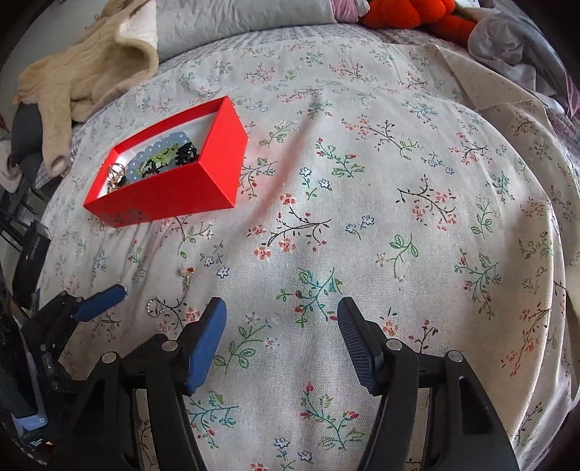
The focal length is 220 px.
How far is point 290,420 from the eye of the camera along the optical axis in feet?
0.34

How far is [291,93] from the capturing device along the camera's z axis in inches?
9.48

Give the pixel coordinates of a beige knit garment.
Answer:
[79,83]

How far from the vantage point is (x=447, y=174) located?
0.496ft

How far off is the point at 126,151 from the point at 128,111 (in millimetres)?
333

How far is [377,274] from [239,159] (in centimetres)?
15.4

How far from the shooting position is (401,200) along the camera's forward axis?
0.15 m

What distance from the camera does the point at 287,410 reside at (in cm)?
10.6

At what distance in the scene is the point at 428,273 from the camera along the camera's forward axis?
12.7cm

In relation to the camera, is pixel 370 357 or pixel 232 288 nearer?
pixel 370 357

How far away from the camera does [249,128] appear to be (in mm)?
221

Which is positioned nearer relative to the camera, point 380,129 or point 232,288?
point 232,288

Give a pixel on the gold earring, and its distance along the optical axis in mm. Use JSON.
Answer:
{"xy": [187, 275], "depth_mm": 162}

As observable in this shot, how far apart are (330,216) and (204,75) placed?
0.41 m

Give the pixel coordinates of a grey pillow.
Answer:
(236,25)

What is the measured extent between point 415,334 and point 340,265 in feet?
0.23

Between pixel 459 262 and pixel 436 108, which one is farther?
pixel 436 108

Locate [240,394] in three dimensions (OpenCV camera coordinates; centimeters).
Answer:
(-2.6, 9.2, 11.3)

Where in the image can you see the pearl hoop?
[154,306]

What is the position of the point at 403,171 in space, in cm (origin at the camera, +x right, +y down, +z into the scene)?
(10.2, -6.2, 16.3)

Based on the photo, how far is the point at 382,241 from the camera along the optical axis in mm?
143
